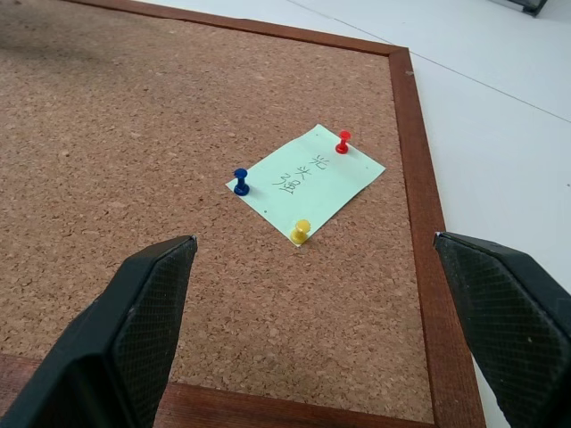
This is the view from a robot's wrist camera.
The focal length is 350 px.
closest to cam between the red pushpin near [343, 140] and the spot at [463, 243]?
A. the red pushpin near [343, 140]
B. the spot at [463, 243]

B

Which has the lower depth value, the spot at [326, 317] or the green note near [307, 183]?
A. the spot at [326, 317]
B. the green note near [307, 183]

A

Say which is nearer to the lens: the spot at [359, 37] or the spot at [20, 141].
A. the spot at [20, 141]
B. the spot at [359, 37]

A

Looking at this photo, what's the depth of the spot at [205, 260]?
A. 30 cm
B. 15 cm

B

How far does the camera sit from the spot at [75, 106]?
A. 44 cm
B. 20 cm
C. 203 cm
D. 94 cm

B

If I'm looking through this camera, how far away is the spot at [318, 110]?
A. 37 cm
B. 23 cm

B

